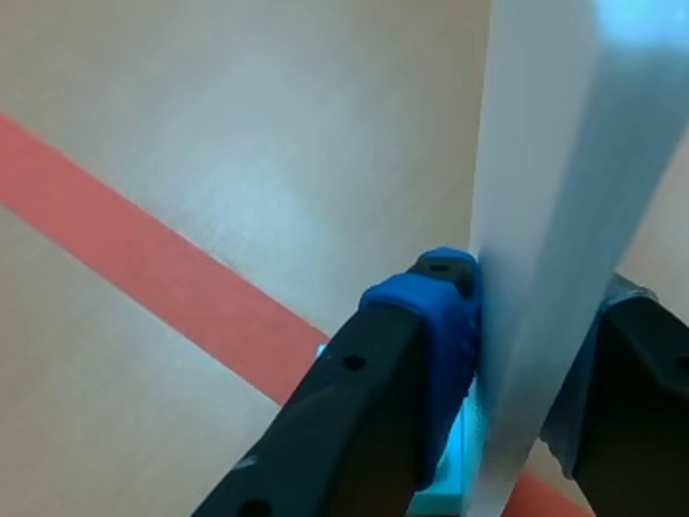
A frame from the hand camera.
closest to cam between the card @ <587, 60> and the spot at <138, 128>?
the card @ <587, 60>
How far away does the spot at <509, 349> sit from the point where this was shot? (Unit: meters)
0.089 m
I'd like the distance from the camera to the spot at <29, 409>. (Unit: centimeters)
18.1 cm
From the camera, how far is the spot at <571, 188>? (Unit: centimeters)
6.2 cm
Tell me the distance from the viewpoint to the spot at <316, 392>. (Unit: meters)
0.092 m
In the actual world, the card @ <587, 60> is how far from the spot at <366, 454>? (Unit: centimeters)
5.1 cm
